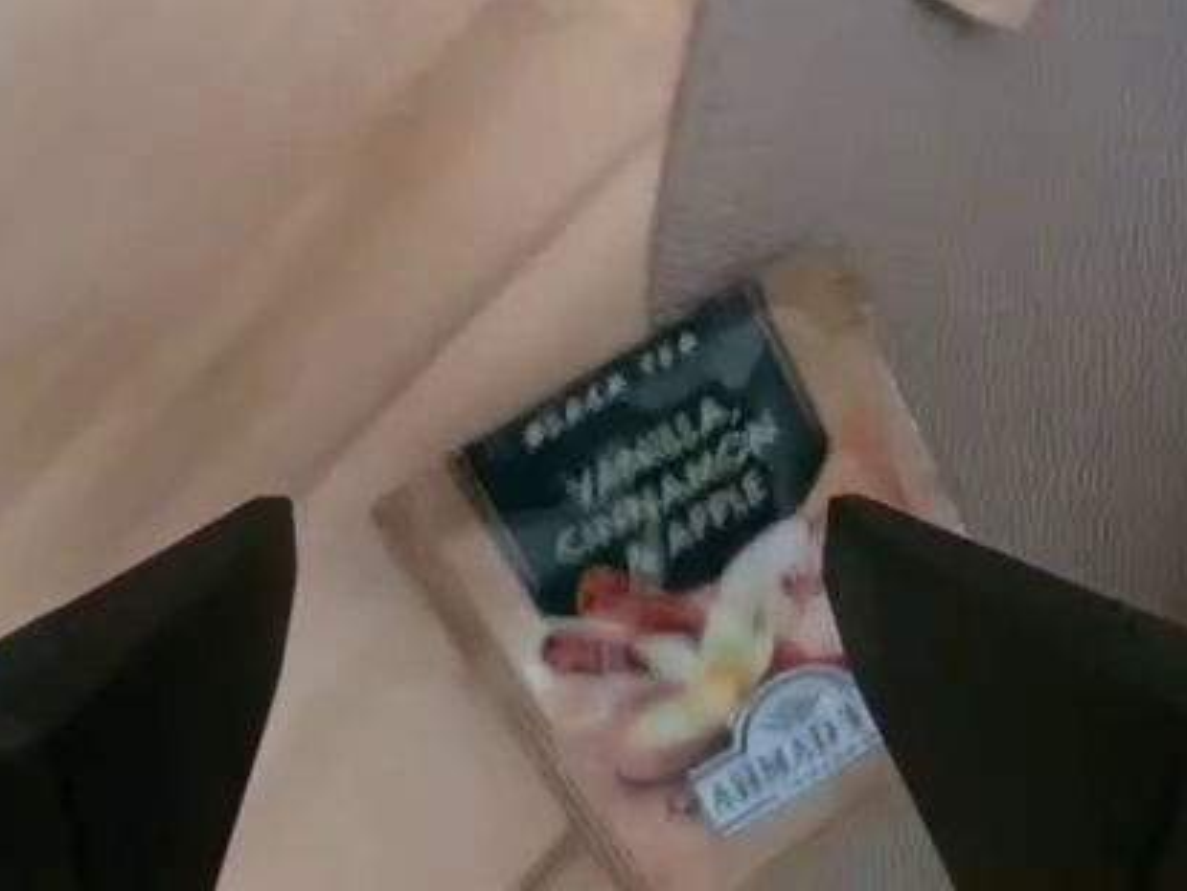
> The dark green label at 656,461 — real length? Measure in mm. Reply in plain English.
The actual length of the dark green label at 656,461 is close to 43 mm.
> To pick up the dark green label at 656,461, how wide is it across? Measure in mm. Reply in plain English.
The real-world width of the dark green label at 656,461 is close to 30 mm.
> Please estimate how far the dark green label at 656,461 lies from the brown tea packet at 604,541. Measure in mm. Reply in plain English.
The distance of the dark green label at 656,461 from the brown tea packet at 604,541 is about 12 mm.
